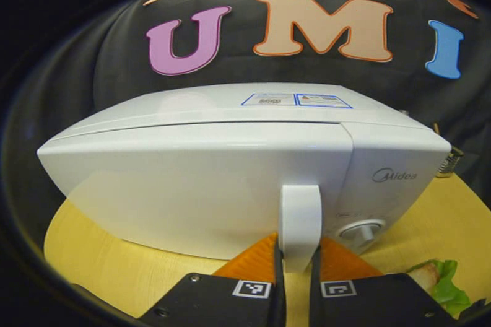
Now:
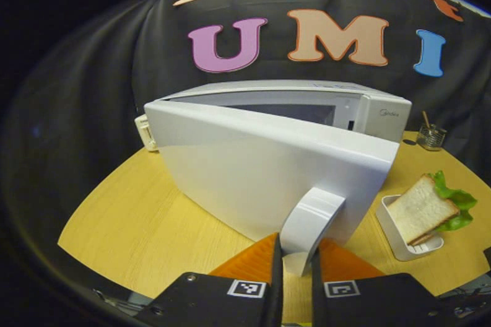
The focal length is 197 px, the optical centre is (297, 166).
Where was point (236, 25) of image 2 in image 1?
[195, 17]
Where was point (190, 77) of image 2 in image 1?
[147, 83]
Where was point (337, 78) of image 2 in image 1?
[320, 80]
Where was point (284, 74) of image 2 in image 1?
[251, 74]
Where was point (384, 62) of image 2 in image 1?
[388, 57]
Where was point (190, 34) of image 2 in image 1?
[148, 33]
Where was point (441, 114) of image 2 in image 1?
[453, 125]
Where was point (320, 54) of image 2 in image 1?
[298, 46]
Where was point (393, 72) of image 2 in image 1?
[399, 71]
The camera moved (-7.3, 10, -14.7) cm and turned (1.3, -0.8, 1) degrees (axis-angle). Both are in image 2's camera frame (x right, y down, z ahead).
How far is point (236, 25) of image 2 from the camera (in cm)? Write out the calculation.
In image 1: (195, 17)
Lens distortion: too large to triangulate
Depth ≈ 48.3 cm
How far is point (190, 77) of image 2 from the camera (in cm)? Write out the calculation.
In image 1: (147, 83)
Lens distortion: too large to triangulate
Depth ≈ 60.8 cm
